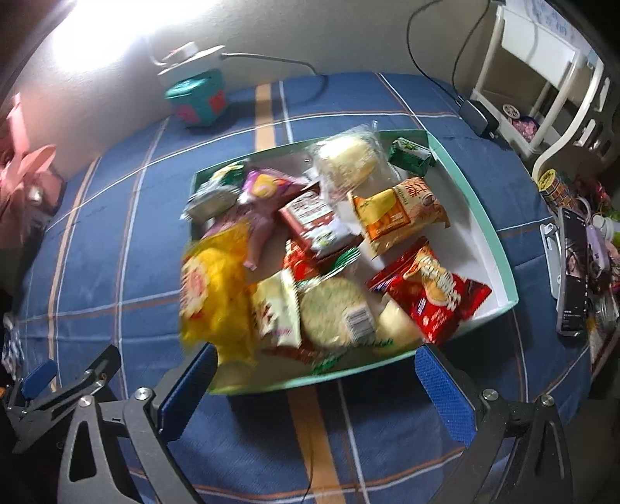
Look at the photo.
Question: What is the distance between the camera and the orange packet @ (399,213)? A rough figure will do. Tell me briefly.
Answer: Somewhere near 8 inches.

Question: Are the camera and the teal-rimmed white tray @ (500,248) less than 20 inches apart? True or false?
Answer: True.

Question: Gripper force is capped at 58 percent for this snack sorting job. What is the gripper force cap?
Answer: The gripper force cap is 58 percent.

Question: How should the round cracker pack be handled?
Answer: Grip it gently by its edges so the contents don't get crushed.

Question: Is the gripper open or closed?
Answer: The gripper is open.

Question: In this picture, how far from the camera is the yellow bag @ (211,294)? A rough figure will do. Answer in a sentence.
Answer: It's about 6 inches away.

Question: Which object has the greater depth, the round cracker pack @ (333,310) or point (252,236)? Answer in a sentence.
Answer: Point (252,236) sits farther back.

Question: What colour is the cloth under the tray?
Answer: The cloth is mainly blue.

